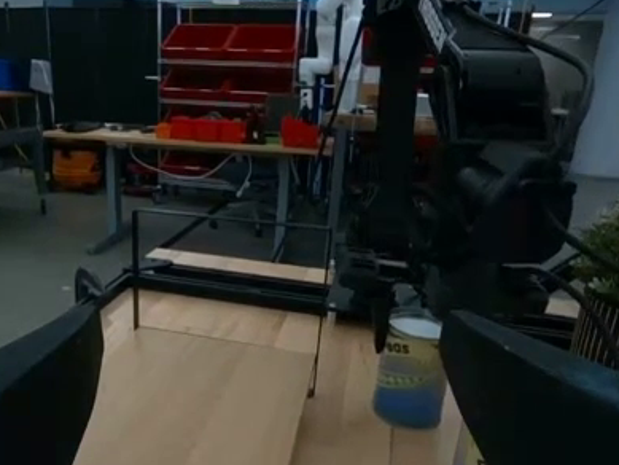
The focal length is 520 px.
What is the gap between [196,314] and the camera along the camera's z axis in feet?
2.31

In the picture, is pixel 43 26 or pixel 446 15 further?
pixel 43 26

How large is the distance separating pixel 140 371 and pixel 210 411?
95mm

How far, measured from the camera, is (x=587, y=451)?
0.08 meters

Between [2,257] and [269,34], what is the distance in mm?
2725

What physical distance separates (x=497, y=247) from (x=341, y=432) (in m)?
0.24

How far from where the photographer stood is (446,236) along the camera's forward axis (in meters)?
0.44

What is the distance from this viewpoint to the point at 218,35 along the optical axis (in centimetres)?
436.6

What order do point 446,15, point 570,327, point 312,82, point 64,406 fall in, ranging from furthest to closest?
point 312,82 → point 570,327 → point 446,15 → point 64,406

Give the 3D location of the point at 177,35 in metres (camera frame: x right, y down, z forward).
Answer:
(-1.148, -1.698, 4.377)

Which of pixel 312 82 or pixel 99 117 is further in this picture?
pixel 99 117

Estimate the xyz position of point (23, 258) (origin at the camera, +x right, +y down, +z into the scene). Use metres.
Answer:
(-1.973, 0.178, 3.305)

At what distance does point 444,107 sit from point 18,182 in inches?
230.09

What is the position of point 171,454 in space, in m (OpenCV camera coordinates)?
(-0.105, 0.169, 0.375)

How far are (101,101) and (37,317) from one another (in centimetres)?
243.0

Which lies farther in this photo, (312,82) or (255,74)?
(255,74)

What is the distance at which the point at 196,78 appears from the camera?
4.38 metres

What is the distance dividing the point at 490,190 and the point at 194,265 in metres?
0.59

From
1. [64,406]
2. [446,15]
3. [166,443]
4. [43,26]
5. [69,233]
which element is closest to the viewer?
[64,406]

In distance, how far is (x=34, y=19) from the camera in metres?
4.30

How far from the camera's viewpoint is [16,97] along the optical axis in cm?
393.2

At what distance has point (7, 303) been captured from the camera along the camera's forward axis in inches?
104.82

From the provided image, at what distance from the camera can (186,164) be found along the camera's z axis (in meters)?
3.79
